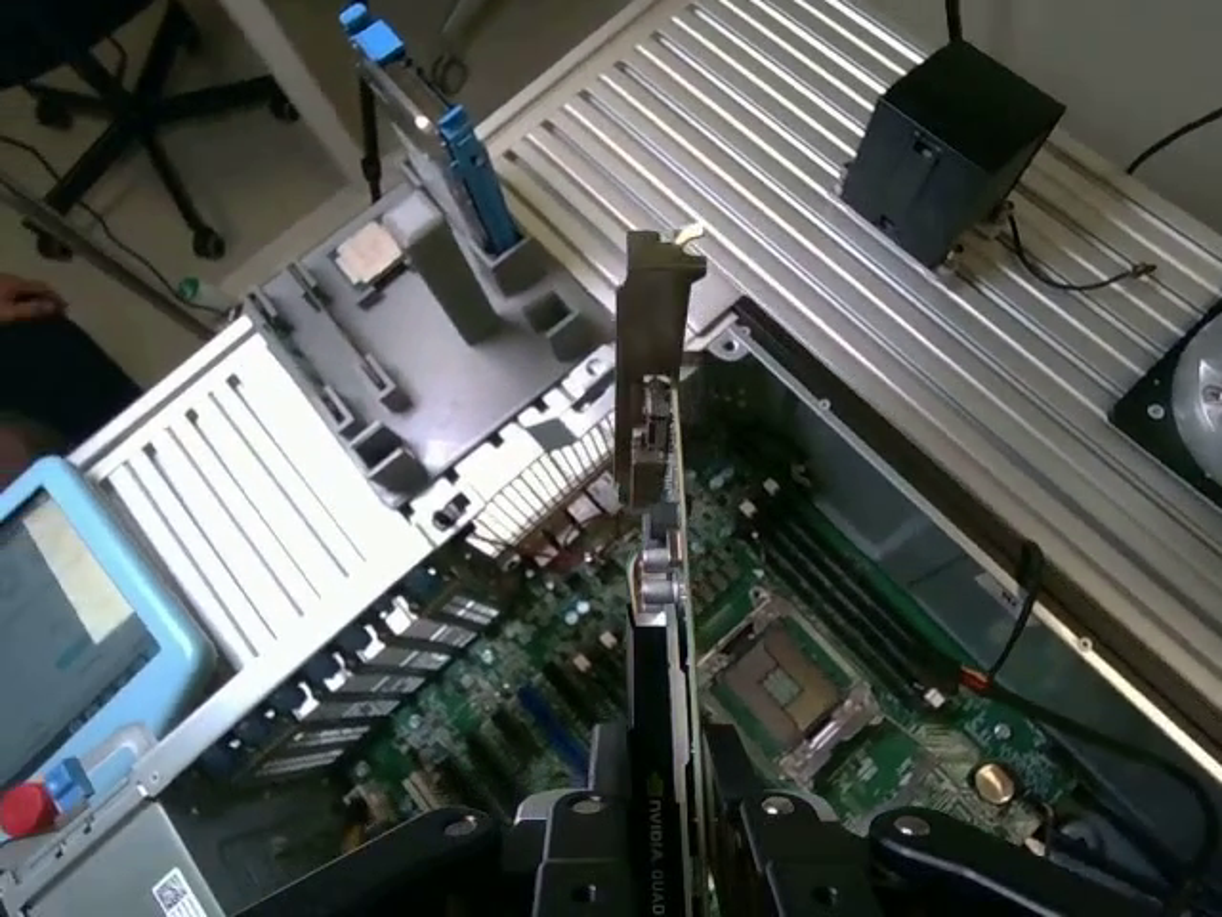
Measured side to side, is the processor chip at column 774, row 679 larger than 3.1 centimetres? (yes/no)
yes

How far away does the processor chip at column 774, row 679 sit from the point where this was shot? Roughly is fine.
about 44 centimetres

